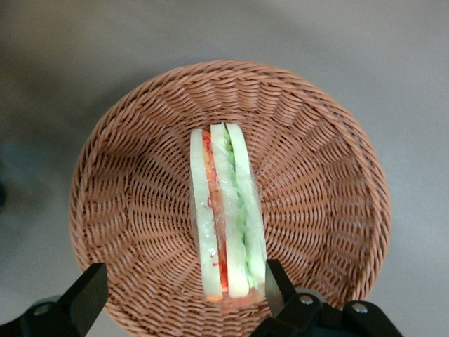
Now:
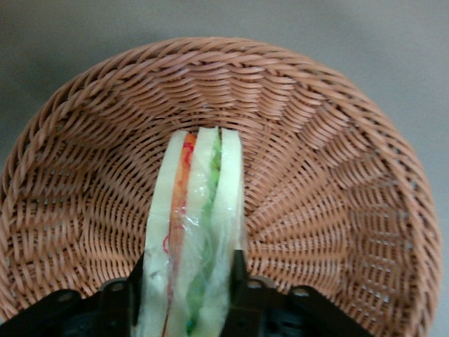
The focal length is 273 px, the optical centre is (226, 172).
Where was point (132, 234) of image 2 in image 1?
[166, 215]
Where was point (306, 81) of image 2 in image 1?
[266, 80]
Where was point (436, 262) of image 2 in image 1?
[383, 188]
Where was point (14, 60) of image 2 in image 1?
[57, 106]
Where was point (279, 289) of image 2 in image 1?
[282, 235]
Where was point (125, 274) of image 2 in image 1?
[166, 246]
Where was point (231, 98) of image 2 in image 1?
[218, 101]
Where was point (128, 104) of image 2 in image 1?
[147, 120]
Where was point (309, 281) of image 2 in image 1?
[303, 225]
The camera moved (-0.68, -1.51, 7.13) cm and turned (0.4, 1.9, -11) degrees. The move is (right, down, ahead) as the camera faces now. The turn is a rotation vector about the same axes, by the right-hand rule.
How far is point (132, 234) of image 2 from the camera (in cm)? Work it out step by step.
In image 1: (166, 215)
Lens distortion: small
With the camera's turn undone = (166, 215) rotated by (-0.4, -1.9, 11) degrees = (149, 204)
Shift in y = 204 - 234 = -30 px
Pixels from centre = 204 - 172 = 32 px
Depth = (focal length × move down - pixels from centre × move ahead) / shift = (273 × (-1.51) - 32 × 7.13) / (-30) = (-412.23 - 228.16) / (-30) = -640.39 / (-30) = 21.3 cm
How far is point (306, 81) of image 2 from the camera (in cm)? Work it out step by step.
In image 1: (266, 80)
Lens distortion: small
With the camera's turn undone = (266, 80) rotated by (-0.4, -1.9, 11) degrees = (273, 91)
Shift in x = 273 - 306 = -33 px
Pixels from centre = 273 - 226 = 47 px
Depth = (focal length × move right - pixels from centre × move ahead) / shift = (273 × (-0.68) - 47 × 7.13) / (-33) = (-185.64 - 335.11) / (-33) = -520.75 / (-33) = 15.8 cm
